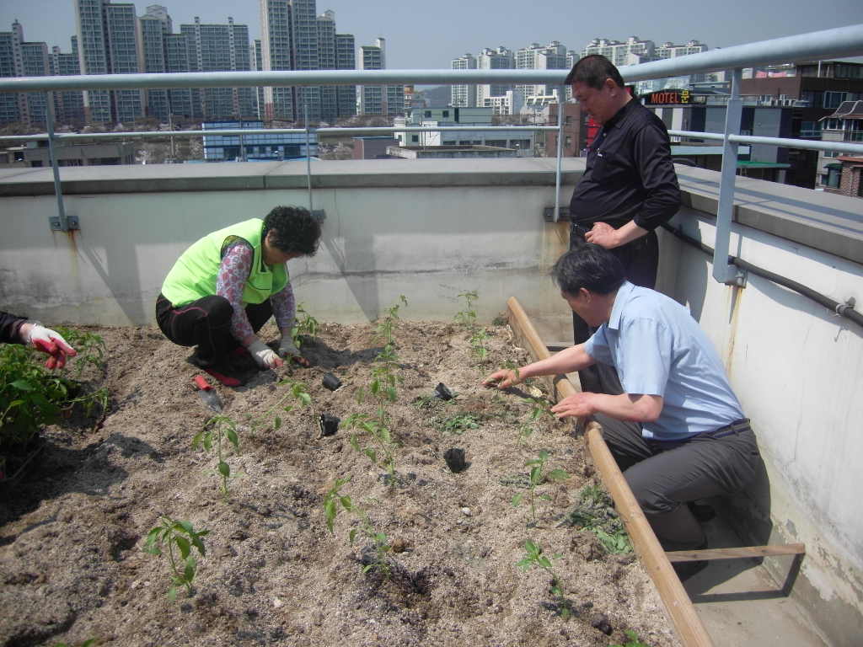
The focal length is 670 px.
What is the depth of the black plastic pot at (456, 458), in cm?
269.7
